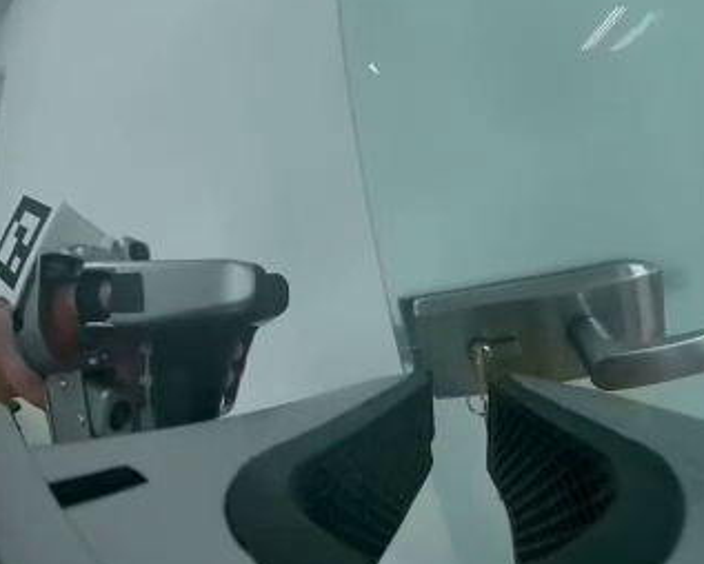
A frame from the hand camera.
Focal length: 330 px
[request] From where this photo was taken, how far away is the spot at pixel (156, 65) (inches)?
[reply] ~11.0 inches
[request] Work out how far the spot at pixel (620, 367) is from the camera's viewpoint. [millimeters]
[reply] ~127 millimeters
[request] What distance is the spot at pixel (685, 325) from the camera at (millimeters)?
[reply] ~156 millimeters
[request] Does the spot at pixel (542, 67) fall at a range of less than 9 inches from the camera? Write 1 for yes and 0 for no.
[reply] 1
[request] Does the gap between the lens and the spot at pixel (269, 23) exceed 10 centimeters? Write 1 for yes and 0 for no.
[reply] 1
